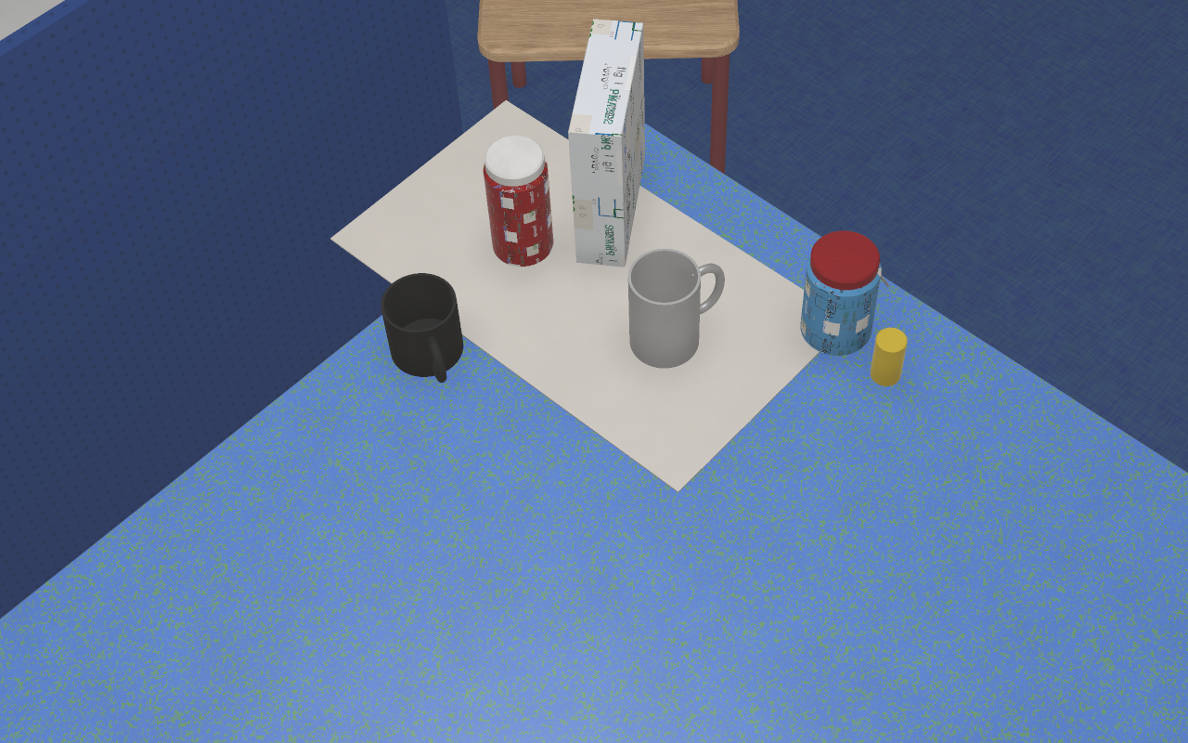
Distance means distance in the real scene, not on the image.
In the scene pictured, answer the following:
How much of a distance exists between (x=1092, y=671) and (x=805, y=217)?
5.532ft

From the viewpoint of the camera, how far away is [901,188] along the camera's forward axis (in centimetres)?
323.7

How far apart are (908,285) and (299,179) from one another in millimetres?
1297

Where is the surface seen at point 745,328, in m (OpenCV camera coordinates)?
(0.167, -0.047, 1.872)

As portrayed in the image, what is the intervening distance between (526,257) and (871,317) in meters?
0.392

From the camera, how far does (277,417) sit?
71.78 inches

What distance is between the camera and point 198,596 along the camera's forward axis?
5.567 feet

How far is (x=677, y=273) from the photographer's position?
5.979 ft

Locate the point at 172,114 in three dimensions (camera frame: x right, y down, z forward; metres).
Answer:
(-0.492, -0.299, 1.983)

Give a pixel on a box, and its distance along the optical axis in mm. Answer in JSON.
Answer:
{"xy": [608, 142], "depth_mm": 1768}

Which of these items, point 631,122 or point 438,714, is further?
point 631,122

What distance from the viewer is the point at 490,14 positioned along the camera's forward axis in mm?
2886

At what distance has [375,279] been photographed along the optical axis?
97.89 inches

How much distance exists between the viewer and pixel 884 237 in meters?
3.166

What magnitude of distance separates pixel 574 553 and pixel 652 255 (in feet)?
1.078

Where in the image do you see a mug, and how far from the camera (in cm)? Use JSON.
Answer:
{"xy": [671, 322], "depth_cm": 177.9}

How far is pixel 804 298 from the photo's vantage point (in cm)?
181.5

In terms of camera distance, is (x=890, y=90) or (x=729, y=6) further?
(x=890, y=90)

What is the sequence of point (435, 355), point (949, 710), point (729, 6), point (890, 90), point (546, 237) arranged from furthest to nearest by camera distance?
point (890, 90), point (729, 6), point (546, 237), point (435, 355), point (949, 710)
